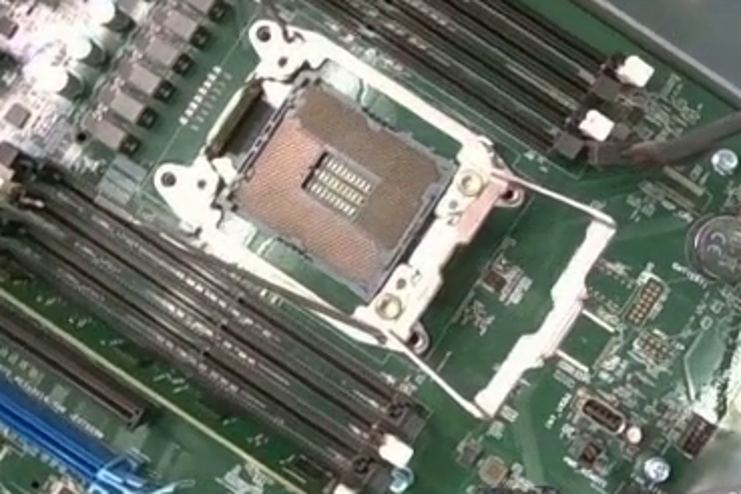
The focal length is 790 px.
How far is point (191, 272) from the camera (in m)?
0.251
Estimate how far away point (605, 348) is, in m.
0.254
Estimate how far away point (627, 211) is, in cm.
25.4
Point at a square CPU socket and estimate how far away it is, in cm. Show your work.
Pixel: (342, 185)
Opposite edges: (262, 134), (416, 236)
Apparent size = √((416 - 262)² + (236 - 134)²) = 185 px
Actual size ≈ 5.9 cm
Distance = focal length × actual size / apparent size = 790 × 5.9 / 185 = 25.2 cm
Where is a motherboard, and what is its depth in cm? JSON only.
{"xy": [239, 260], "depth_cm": 25.4}
